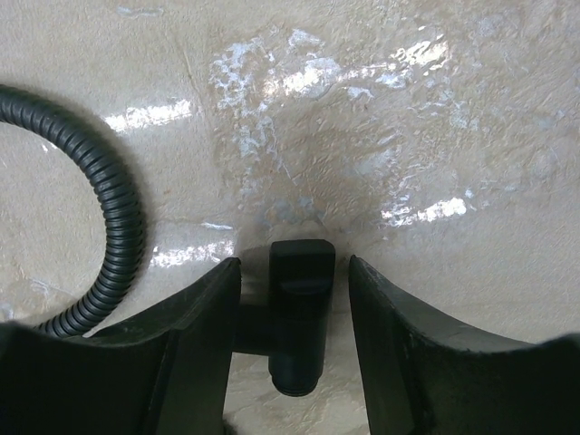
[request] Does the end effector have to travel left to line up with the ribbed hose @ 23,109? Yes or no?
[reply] yes
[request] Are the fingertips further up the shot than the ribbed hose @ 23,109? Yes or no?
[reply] no
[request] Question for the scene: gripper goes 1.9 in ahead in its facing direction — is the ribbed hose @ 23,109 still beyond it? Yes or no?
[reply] no
